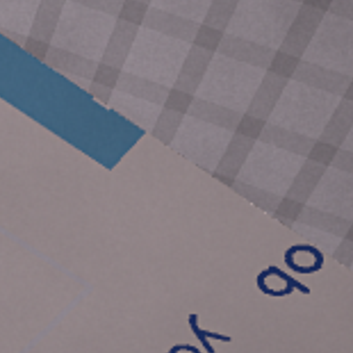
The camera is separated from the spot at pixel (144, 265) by 10.8 inches.
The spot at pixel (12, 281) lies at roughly 11.0 inches from the camera.
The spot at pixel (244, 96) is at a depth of 9.6 inches.
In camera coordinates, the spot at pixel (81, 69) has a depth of 9.5 inches.
